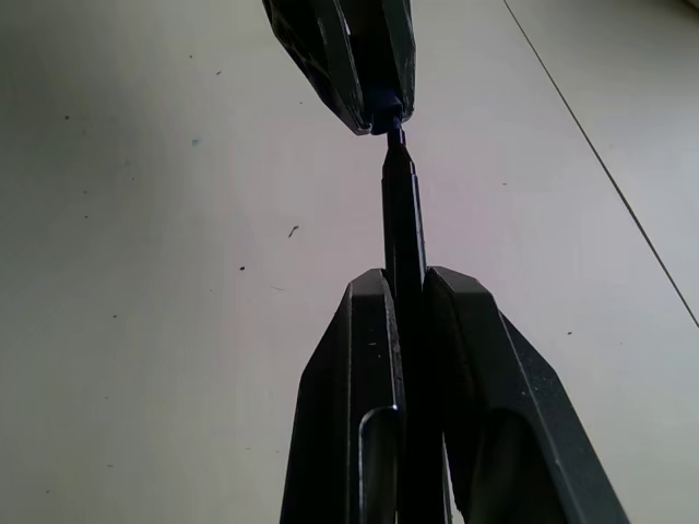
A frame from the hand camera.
The estimated distance from the spot at pixel column 632, row 338 to the slim black marker at column 401, row 217 is 17.7 centimeters.
The camera's distance to the spot at pixel column 629, row 298 comes out to 21.8 centimeters.
Measured from the camera, the slim black marker at column 401, row 217 sits behind the spot at pixel column 471, row 311 by 2.6 centimeters.
Along the camera's viewing axis, the spot at pixel column 566, row 76 is 27.8 centimeters out.
From where the picture was taken, the spot at pixel column 357, row 348 is about 6.6 centimeters away.
The depth of the spot at pixel column 469, row 495 is 6.3 centimeters.
